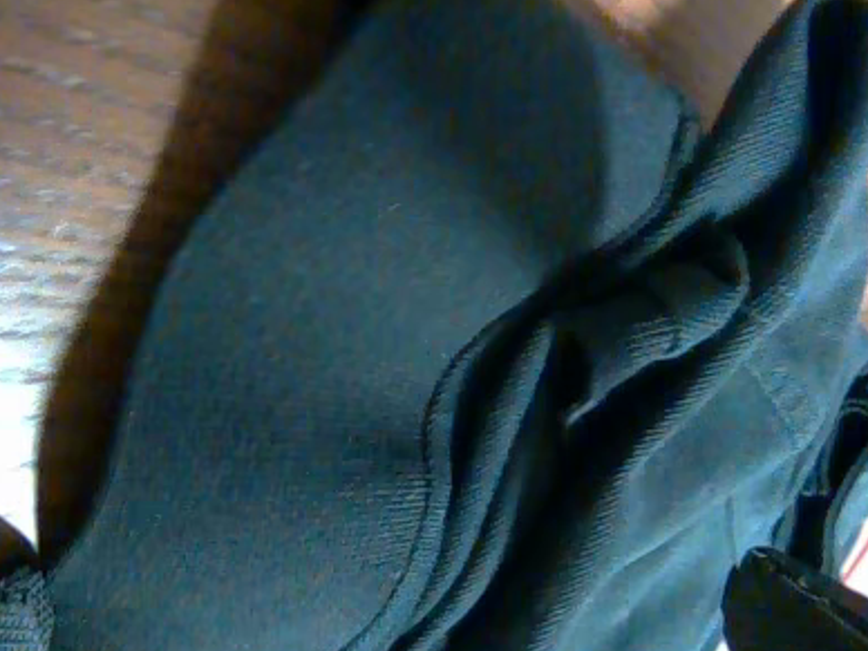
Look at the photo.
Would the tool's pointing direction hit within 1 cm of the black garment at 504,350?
no
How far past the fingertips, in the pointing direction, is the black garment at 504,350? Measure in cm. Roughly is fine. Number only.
4
